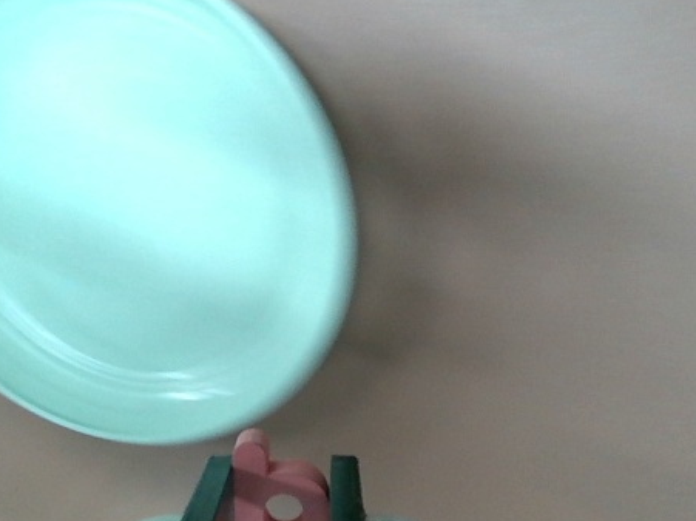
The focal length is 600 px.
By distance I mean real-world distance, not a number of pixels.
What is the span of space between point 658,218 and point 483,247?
0.206 ft

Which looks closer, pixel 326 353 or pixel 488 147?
pixel 488 147

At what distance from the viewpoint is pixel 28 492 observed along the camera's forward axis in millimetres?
313

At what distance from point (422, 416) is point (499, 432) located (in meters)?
0.03

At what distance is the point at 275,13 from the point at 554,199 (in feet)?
0.40

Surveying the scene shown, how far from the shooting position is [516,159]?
0.22 m

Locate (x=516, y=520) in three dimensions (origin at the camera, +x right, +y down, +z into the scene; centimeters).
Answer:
(7.7, 12.0, 27.8)

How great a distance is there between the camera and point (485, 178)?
0.23 meters

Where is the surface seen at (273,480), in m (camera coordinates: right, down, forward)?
(-0.019, 0.057, 0.154)

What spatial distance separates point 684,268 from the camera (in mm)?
229

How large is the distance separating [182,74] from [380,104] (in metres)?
0.07

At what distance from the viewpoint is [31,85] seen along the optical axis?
22.7 centimetres

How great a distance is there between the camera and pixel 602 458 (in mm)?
261

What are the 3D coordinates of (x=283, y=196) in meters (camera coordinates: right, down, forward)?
(-0.025, -0.025, 0.230)

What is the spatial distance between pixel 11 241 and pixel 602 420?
0.868 ft

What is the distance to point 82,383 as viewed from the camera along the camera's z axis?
0.27 meters

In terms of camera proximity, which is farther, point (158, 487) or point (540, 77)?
point (158, 487)

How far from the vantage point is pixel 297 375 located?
9.31 inches

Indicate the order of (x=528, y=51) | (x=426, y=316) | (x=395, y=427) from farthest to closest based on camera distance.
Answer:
(x=395, y=427), (x=426, y=316), (x=528, y=51)

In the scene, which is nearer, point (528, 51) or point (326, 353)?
point (528, 51)

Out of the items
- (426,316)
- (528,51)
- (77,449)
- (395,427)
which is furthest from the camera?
(77,449)

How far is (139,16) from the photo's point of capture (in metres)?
0.21
